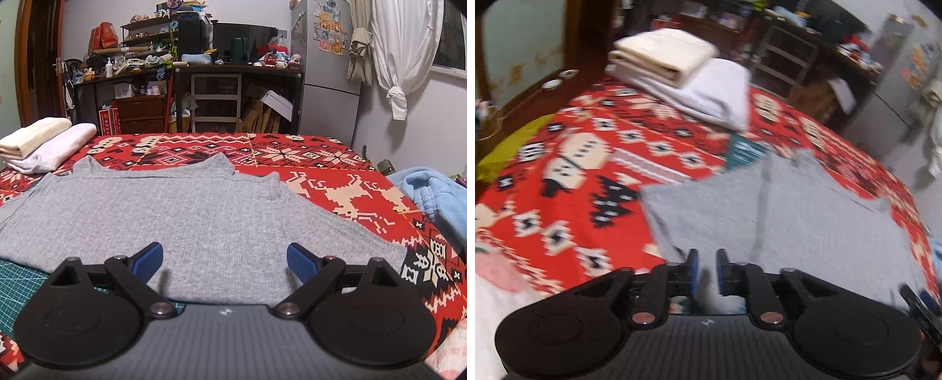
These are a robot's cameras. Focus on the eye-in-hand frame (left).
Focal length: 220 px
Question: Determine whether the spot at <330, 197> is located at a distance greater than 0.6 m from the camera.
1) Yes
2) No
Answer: 2) No

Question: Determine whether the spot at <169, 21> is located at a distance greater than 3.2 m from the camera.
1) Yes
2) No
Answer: 2) No

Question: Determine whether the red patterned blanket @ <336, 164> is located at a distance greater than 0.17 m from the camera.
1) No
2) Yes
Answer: 2) Yes

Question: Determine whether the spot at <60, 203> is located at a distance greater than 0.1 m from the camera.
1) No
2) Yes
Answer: 2) Yes

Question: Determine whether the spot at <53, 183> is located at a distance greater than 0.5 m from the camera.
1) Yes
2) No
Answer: 2) No

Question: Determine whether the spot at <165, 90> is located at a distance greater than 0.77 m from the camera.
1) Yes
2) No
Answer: 1) Yes

